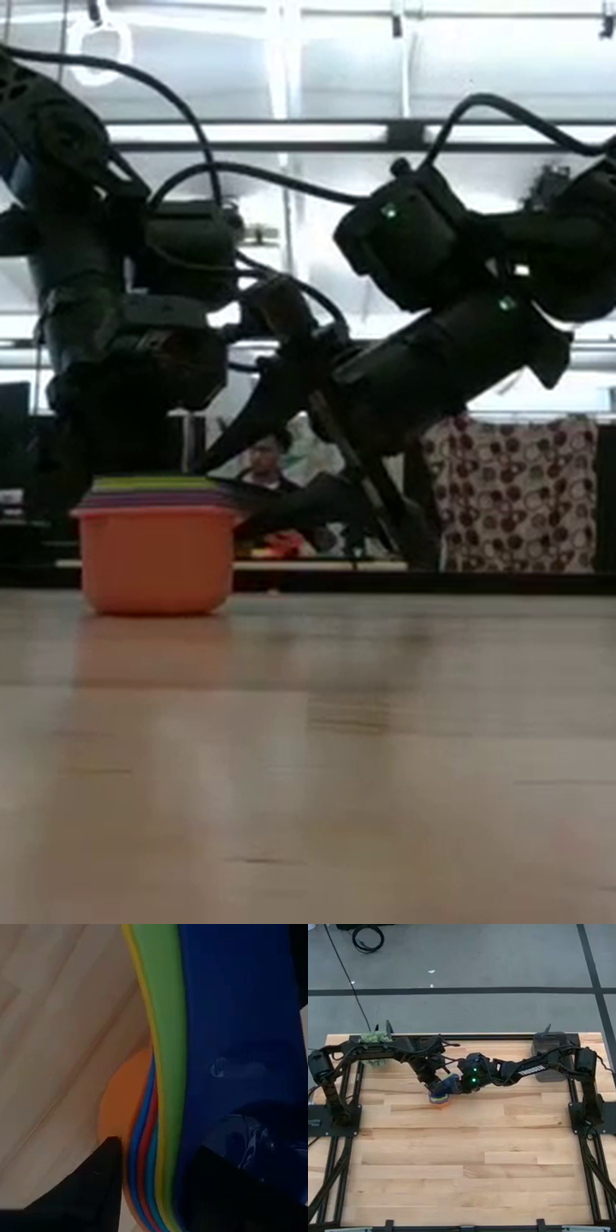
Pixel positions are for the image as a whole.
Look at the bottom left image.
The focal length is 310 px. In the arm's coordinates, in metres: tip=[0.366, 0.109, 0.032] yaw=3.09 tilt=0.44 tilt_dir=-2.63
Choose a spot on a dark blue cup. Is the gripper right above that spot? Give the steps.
Dark blue cup: pixel (238, 1038)
Spot straight below the gripper: (111, 1128)
Error right in the image ~ 0.011 m
Error up in the image ~ 0.039 m
Image right, in the arm's axes = (cos(yaw), sin(yaw)) = (cos(3.09), sin(3.09)) = (-0.999, 0.052)
Image up, in the arm's axes = (-sin(yaw), cos(yaw)) = (-0.052, -0.999)
Move = error right * image right + error up * image up = 0.011 * (-0.999, 0.052) + 0.039 * (-0.052, -0.999) = (-0.013, -0.038) m
New position = tip + move = (0.366, 0.109) + (-0.013, -0.038) = (0.353, 0.071) m
Distance to move = sqrt((-0.013)**2 + (-0.038)**2) = 0.040 m
Lined up (within 0.02 m)? 0.040 >= 0.02, so no
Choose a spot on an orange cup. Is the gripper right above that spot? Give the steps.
Orange cup: pixel (119, 1102)
Spot straight below the gripper: (111, 1128)
Error right in the image ~ -0.007 m, ignoring height (the point only appears right of the landing spot because of the viewpoint)
Error up in the image ~ 0.017 m
Image right, in the arm's axes = (cos(yaw), sin(yaw)) = (cos(3.09), sin(3.09)) = (-0.999, 0.052)
Image up, in the arm's axes = (-sin(yaw), cos(yaw)) = (-0.052, -0.999)
Move = error right * image right + error up * image up = -0.007 * (-0.999, 0.052) + 0.017 * (-0.052, -0.999) = (0.006, -0.017) m
New position = tip + move = (0.366, 0.109) + (0.006, -0.017) = (0.372, 0.092) m
Distance to move = sqrt(0.006**2 + (-0.017)**2) = 0.018 m
Lined up (within 0.02 m)? 0.018 < 0.02, so yes
